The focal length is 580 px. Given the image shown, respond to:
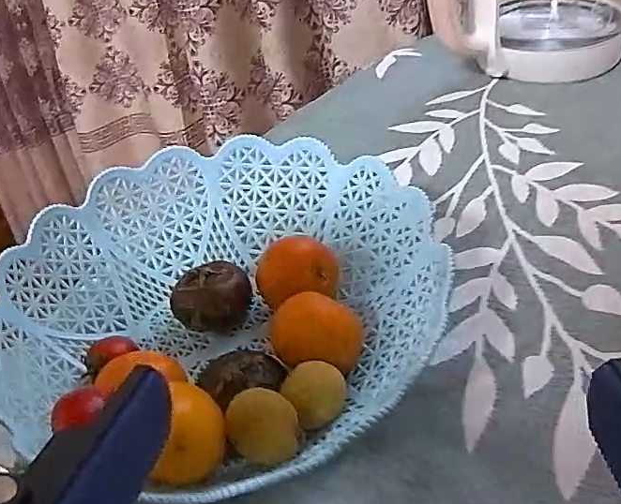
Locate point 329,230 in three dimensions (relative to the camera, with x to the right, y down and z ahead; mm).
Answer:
(10, -11, 305)

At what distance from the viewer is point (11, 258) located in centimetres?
26.3

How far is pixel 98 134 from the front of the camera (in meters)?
1.252

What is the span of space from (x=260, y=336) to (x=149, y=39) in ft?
2.962

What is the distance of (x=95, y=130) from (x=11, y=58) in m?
0.331

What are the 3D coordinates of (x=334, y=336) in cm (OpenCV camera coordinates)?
(0.9, 3.5, 23.5)

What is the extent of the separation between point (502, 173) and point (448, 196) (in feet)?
0.132

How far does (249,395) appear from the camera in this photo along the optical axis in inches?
7.96

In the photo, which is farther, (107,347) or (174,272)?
(174,272)

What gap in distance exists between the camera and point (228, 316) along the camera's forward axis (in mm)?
272

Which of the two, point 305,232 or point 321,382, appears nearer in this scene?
point 321,382

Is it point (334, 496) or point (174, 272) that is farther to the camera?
point (174, 272)

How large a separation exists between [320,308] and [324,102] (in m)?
0.274

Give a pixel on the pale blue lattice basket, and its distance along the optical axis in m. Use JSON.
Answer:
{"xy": [123, 229], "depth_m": 0.315}

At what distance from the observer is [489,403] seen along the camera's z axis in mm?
223

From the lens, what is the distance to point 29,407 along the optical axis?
0.215 m

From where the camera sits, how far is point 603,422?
0.099m

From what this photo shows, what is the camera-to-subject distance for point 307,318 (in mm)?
238
